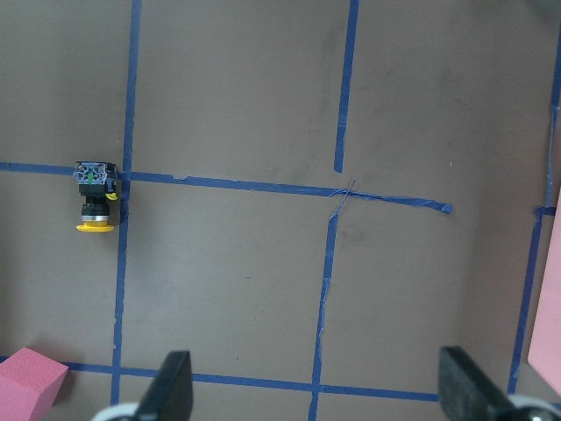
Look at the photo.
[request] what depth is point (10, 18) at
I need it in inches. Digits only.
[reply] 17.9
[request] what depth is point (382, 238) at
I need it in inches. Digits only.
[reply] 18.6
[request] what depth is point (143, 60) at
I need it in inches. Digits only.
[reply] 18.0
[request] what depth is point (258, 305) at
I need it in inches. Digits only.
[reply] 19.0
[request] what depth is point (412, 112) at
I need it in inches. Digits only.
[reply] 18.1
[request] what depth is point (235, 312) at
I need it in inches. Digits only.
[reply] 19.1
